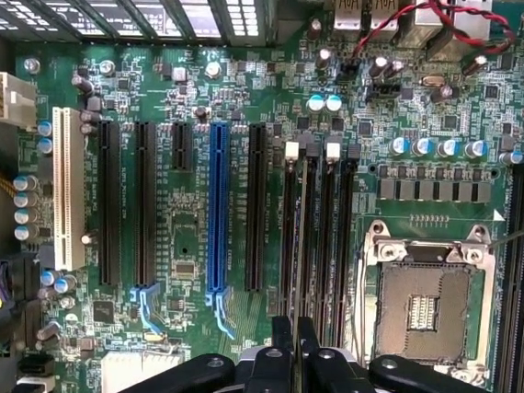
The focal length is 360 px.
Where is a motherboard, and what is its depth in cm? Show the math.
Position in the image: (216, 190)
Opposite edges: (19, 225), (509, 195)
Apparent size = sqrt((509 - 19)^2 + (225 - 195)^2) = 491 px
Physical size ≈ 27.1 cm
Distance = focal length * physical size / apparent size = 360 * 27.1 / 491 = 19.9 cm
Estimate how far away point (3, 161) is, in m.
0.197
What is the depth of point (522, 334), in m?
0.202
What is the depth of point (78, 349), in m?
0.212
